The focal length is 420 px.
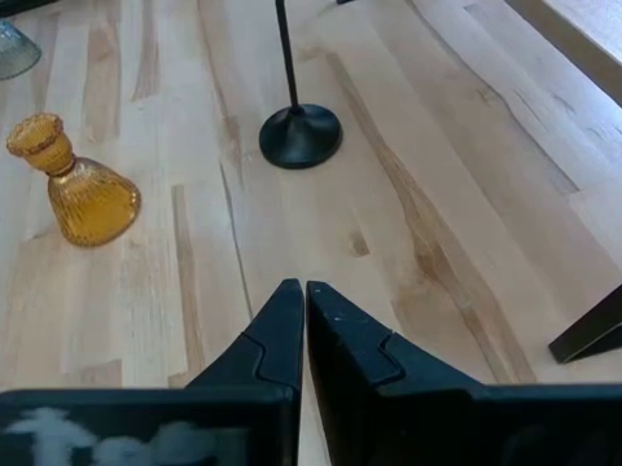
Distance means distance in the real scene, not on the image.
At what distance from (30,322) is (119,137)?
183 millimetres

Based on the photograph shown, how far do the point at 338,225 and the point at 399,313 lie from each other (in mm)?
75

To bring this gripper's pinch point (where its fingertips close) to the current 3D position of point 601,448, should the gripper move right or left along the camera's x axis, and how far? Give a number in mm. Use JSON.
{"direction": "right", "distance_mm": 25}

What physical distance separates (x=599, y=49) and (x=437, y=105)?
203 millimetres

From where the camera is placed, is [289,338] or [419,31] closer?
[289,338]

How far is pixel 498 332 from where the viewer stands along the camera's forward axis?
24.9 centimetres

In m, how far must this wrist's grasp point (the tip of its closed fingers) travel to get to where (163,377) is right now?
0.183

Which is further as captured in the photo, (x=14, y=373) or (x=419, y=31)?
(x=419, y=31)

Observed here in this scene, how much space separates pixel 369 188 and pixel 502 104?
0.429 feet

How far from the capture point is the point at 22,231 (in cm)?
33.1

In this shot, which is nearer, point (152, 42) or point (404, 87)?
point (404, 87)

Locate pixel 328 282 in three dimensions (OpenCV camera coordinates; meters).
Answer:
(0.011, 0.032, 0.277)

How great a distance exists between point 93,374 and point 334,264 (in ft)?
0.561

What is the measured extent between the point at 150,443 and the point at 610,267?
0.974 feet

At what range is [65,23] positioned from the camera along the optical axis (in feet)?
1.696

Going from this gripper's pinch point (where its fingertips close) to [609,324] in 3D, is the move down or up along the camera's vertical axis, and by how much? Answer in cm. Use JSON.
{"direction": "down", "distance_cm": 2.1}

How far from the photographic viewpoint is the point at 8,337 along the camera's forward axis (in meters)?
0.278

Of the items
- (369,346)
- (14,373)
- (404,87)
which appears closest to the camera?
(369,346)

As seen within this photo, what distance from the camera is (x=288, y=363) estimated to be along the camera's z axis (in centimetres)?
6.5

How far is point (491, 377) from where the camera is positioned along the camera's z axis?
0.236 meters

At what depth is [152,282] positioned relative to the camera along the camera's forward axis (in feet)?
0.954

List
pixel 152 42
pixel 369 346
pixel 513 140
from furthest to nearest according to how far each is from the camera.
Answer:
pixel 152 42, pixel 513 140, pixel 369 346

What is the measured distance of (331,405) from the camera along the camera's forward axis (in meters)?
0.083

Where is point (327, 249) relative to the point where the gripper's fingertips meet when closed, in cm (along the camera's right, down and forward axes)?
(1.0, -0.8, 18.1)

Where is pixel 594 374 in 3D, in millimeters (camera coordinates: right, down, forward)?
(146, 73, 232)

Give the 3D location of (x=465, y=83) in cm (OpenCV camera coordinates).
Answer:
(12.8, -12.5, 36.5)

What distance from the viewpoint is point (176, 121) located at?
15.08 inches
